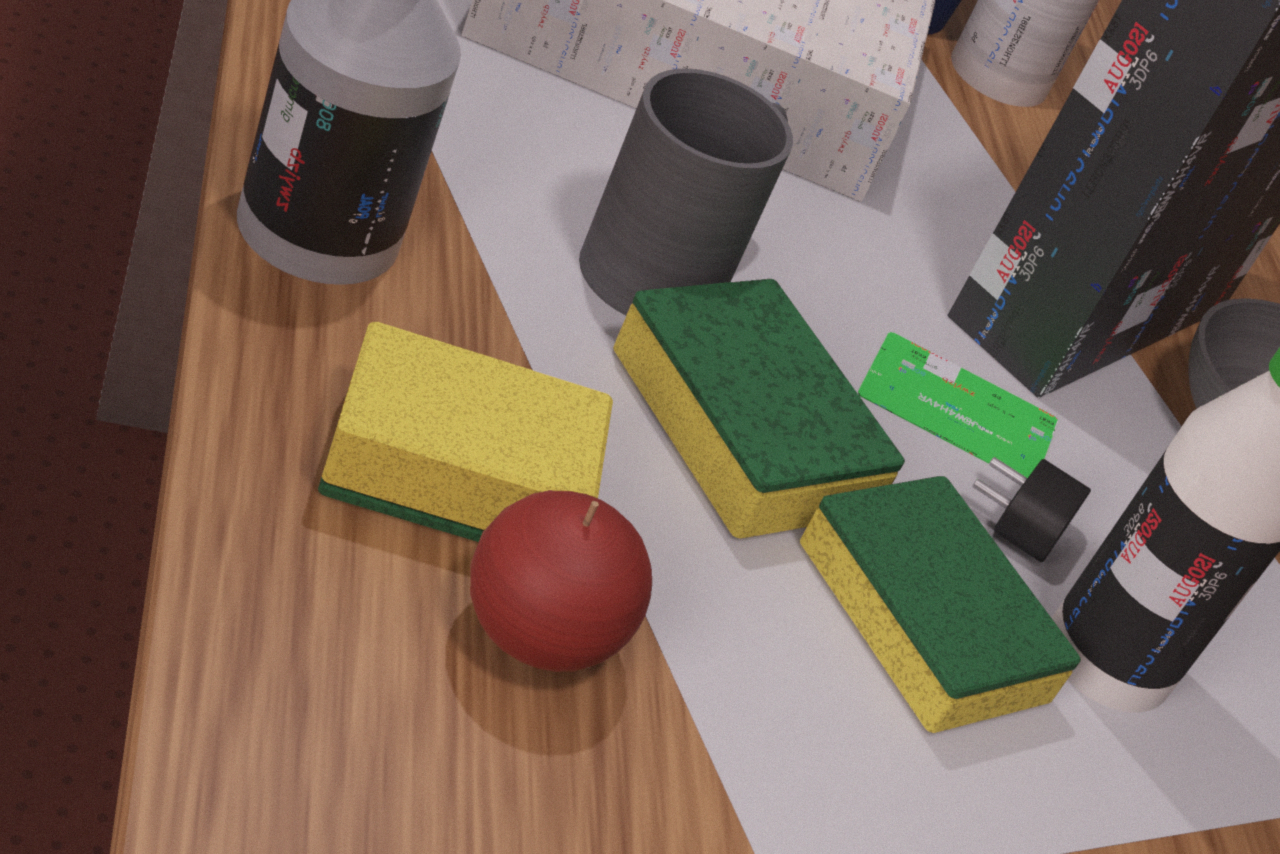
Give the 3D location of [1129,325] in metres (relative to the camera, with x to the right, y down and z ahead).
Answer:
(0.226, -0.047, 0.978)

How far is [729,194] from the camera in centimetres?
86.5

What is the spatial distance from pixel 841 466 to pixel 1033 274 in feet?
0.558

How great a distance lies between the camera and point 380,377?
0.777 m

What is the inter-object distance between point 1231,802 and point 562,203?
1.260 feet

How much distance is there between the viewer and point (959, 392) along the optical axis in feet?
3.102

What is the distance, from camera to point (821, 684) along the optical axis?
78.9 centimetres

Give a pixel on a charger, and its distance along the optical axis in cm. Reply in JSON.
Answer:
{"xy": [1036, 506], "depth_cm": 86.7}

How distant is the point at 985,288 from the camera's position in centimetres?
96.5

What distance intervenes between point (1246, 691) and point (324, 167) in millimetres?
426

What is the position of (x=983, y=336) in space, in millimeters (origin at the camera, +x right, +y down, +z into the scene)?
(158, -42, 974)

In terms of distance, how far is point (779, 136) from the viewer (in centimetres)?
89.2

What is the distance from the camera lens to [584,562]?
2.346 feet

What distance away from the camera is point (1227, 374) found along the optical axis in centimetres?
100.9

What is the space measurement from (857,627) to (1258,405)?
172 mm

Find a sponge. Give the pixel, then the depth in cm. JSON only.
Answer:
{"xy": [458, 434], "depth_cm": 76.9}

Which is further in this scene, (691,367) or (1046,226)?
(1046,226)

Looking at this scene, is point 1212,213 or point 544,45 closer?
point 1212,213

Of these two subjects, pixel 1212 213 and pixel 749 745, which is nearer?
pixel 749 745
